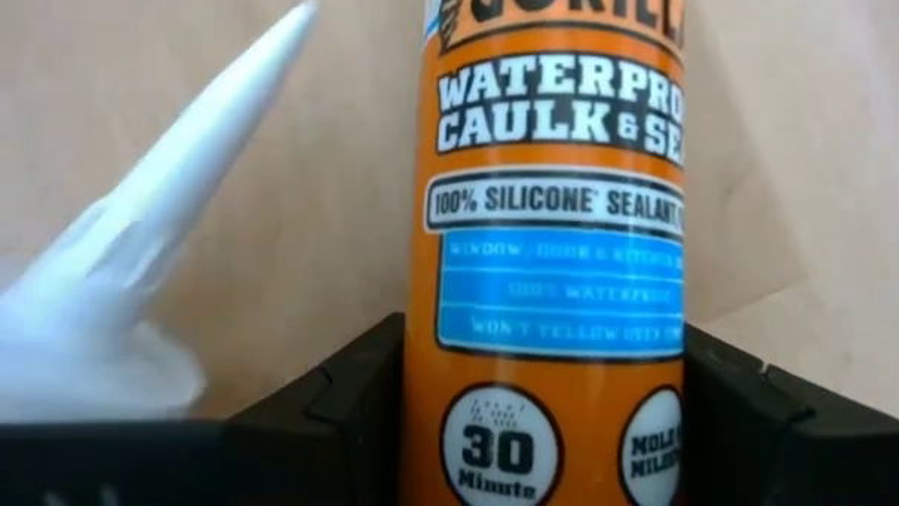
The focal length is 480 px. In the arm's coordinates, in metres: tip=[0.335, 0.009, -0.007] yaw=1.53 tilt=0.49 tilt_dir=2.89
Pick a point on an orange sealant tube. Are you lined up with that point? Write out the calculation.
Orange sealant tube: at (542, 423)
Spot straight below the gripper: (522, 324)
Offset right in the picture ≈ -0.006 m (as if seen from straight overhead; perspective puts the point's pixel right of the landing spot)
Offset up in the picture ≈ -0.011 m
Picture right, in the arm's axes = (cos(yaw), sin(yaw)) = (cos(1.53), sin(1.53)) = (0.041, 0.999)
Picture up, in the arm's axes = (-sin(yaw), cos(yaw)) = (-0.999, 0.041)
Move = offset right * picture right + offset up * picture up = -0.006 * (0.041, 0.999) + (-0.011) * (-0.999, 0.041) = (0.011, -0.006) m
Goal = tip + move = (0.335, 0.009) + (0.011, -0.006) = (0.346, 0.003) m
Distance to move = sqrt(0.011^2 + (-0.006)^2) = 0.013 m
Lined up (within 0.02 m)? 0.013 < 0.02, so yes
